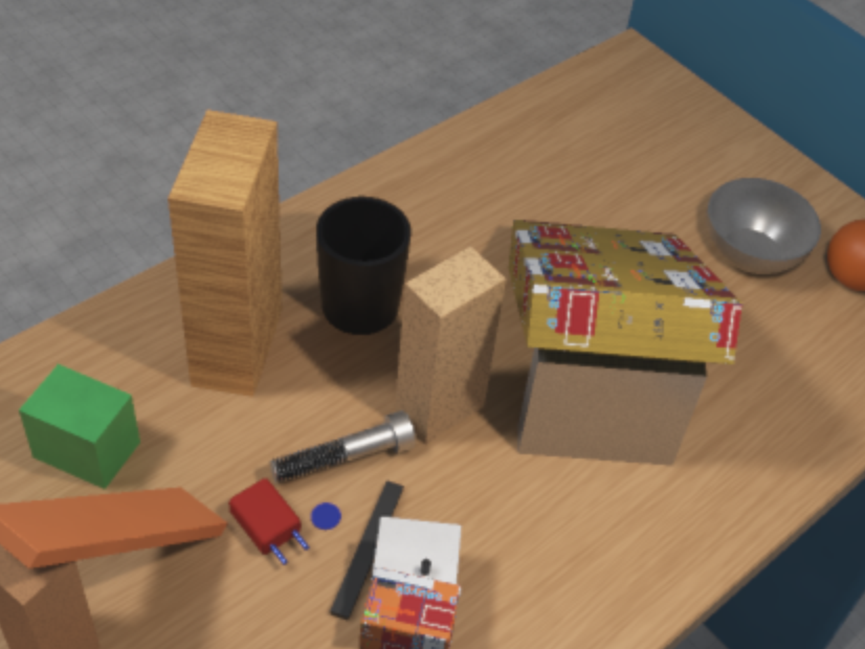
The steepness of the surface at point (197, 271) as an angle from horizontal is 90 deg.
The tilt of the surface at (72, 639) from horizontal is 90 deg.
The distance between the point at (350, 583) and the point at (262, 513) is 0.082 m.
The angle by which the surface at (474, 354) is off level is 90 deg.
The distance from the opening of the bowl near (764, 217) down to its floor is 0.043 m.
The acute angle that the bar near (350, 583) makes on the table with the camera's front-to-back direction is 14 deg.
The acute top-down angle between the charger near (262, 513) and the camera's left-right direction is 52 deg.
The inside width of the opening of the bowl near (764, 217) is 0.099 m.
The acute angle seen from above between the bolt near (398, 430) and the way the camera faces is 62 deg.
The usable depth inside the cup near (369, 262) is 0.090 m.
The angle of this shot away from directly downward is 39 deg.
